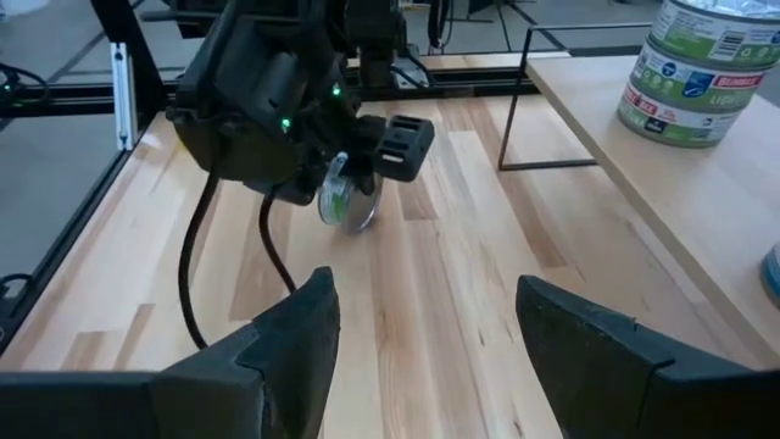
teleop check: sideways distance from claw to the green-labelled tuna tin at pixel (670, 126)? Right 0.202 meters
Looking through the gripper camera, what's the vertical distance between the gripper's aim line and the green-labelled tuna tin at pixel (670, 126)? Up 0.020 meters
